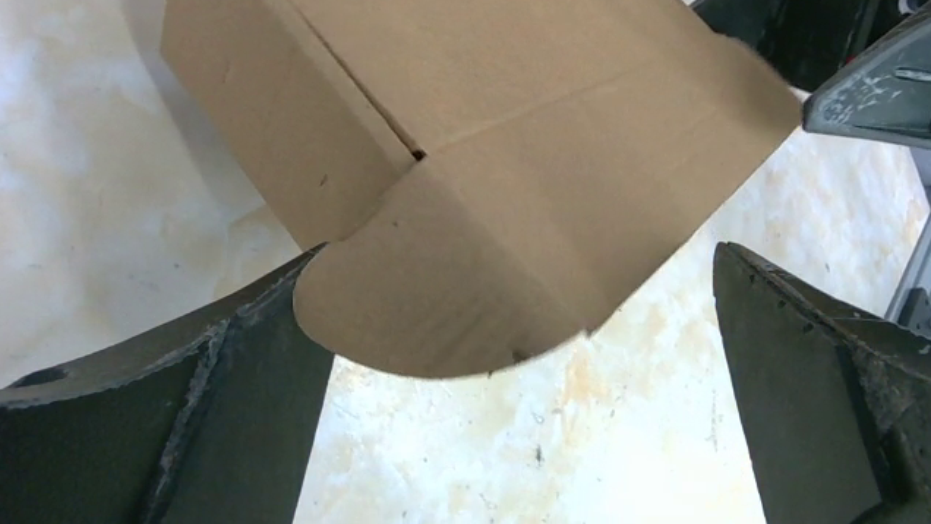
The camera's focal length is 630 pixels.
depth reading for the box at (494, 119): 5.8 in
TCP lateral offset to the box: 0.3 in left
